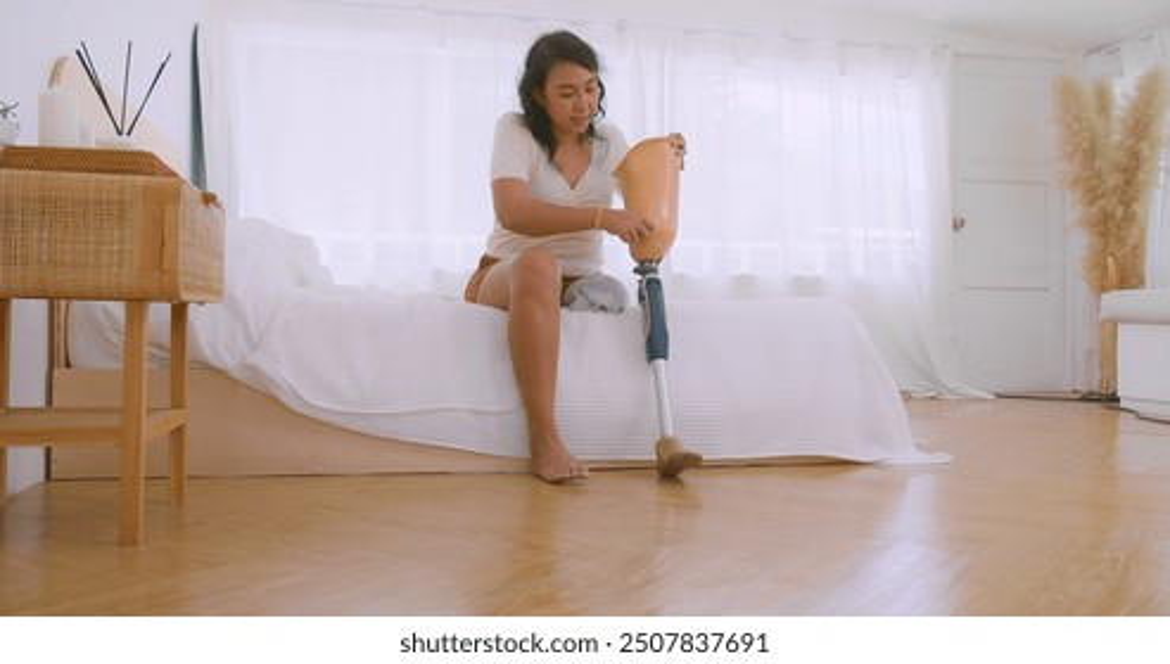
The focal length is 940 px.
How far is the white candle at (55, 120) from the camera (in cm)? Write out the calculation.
Edge pixels: (58, 87), (58, 146)
Real size ≈ 8.7 cm
Apparent size = 146 - 87 = 59 px
Depth = focal length * real size / apparent size = 940 * 8.7 / 59 = 138.6 cm
